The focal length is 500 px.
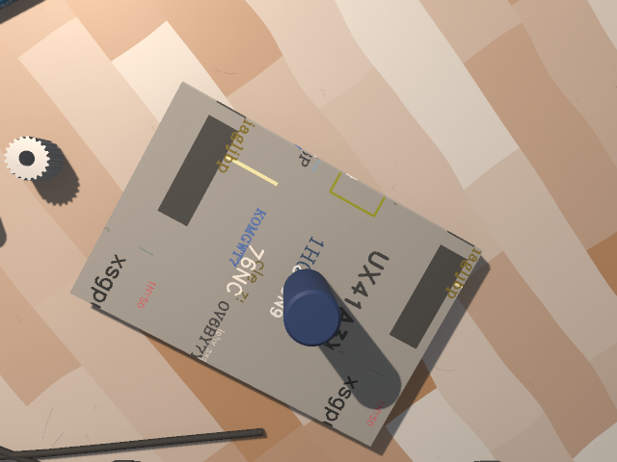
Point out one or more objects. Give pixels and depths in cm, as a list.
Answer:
- cylinder [309,308]: 21.7 cm
- gear [25,159]: 26.5 cm
- book [240,247]: 27.3 cm

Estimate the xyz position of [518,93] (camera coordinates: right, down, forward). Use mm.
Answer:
(120, -78, 288)

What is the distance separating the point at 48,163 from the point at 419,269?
205 mm

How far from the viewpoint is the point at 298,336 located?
21.8cm

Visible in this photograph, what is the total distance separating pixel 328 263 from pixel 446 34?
0.145 metres

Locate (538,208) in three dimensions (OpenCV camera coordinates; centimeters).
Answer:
(13.4, -1.3, 29.4)

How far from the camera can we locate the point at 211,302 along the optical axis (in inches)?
10.81

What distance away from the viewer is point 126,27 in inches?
10.75

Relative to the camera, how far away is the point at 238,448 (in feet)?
0.975

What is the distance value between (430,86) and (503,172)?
0.066 m

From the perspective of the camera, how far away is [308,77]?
0.281m

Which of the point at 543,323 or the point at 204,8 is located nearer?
the point at 204,8

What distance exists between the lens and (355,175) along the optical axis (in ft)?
0.941

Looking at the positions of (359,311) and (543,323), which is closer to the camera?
(359,311)

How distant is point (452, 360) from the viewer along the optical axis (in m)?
0.300

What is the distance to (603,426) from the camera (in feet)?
1.012

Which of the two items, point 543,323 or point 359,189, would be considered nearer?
point 359,189

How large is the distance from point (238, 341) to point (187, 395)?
0.163ft
